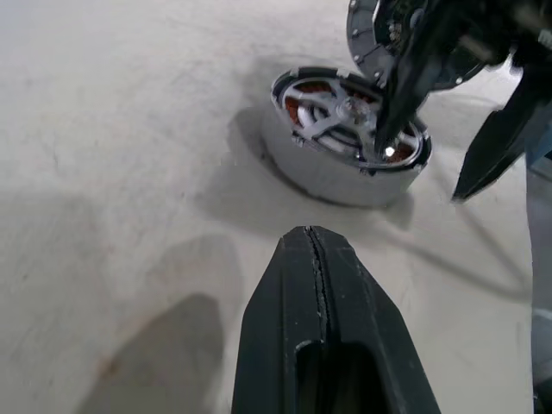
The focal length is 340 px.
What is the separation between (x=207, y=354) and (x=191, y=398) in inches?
0.50

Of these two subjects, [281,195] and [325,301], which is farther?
[281,195]

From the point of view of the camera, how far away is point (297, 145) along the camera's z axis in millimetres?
156

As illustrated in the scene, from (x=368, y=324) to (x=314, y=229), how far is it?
34 millimetres

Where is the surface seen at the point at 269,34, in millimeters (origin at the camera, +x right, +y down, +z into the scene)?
(-7, -145, 284)

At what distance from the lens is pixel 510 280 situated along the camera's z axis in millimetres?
167

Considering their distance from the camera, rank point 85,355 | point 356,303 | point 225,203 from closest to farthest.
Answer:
point 356,303, point 85,355, point 225,203

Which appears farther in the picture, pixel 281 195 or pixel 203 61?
pixel 203 61

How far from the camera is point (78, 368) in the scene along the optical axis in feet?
0.311

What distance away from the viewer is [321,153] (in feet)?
0.501

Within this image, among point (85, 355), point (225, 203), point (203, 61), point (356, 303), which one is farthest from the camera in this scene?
point (203, 61)

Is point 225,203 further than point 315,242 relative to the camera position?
Yes

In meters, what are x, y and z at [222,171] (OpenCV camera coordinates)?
(-0.026, -0.017, 0.164)

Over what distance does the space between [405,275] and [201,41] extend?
0.209m

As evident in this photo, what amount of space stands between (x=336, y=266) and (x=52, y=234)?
103 millimetres

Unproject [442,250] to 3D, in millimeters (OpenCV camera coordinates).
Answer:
(81, 22, 168)

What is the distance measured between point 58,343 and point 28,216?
51mm

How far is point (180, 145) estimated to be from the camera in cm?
16.7

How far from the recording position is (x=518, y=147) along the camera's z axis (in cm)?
14.8

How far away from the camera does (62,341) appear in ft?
0.322

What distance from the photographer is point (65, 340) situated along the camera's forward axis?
3.88 inches

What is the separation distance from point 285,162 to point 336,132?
29mm

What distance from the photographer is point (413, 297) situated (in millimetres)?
143
